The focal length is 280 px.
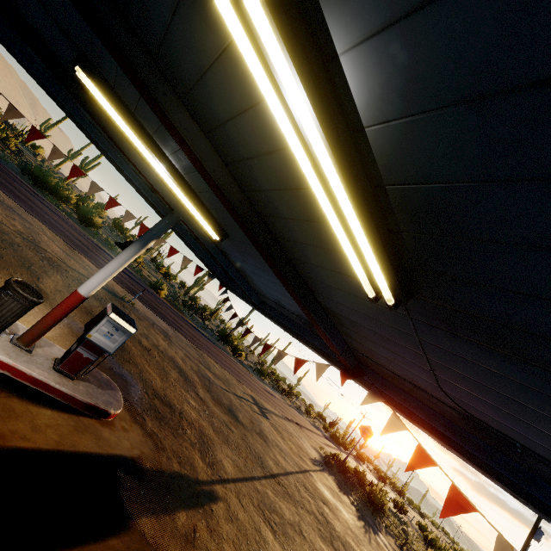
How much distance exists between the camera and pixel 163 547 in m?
4.43

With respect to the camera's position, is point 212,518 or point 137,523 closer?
point 137,523

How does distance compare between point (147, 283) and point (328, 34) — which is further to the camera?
point (147, 283)

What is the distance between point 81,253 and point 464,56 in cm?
1722

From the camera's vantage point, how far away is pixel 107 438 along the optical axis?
17.8 feet

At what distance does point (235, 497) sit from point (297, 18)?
31.4 ft

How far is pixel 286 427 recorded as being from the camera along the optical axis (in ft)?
71.5

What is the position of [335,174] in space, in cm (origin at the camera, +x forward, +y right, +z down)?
(146, 32, -54)

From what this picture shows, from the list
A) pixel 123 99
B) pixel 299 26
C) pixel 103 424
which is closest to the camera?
pixel 299 26

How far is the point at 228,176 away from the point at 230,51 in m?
1.32

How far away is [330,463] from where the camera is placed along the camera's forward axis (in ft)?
71.6

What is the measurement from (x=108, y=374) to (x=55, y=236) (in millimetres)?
9646

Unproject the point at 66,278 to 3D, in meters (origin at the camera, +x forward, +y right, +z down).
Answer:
(10.13, -7.68, 0.11)

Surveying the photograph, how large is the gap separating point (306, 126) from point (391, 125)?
38 cm

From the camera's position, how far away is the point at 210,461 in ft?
26.2

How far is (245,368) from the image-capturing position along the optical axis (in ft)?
115

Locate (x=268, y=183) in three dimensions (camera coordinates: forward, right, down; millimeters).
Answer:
(2484, -66, -827)

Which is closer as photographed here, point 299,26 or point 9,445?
point 299,26

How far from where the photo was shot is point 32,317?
6.72m

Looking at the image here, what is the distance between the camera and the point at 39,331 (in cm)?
531

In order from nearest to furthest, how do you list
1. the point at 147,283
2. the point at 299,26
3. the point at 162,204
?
the point at 299,26 → the point at 162,204 → the point at 147,283

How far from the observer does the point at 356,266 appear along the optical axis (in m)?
1.98

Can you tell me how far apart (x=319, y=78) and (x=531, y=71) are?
754 mm
